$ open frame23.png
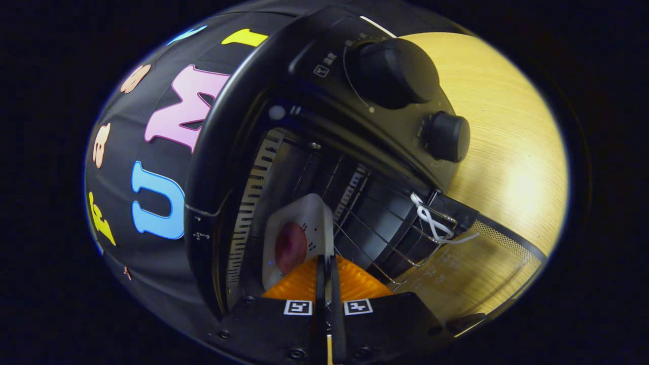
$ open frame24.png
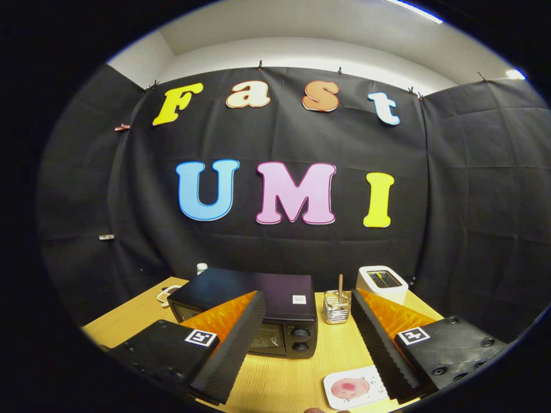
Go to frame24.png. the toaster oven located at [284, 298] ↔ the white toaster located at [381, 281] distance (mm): 308
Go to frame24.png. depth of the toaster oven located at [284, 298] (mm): 364
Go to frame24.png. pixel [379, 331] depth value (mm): 64
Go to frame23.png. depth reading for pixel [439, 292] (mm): 113
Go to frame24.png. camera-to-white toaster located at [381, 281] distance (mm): 449
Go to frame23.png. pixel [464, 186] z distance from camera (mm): 133
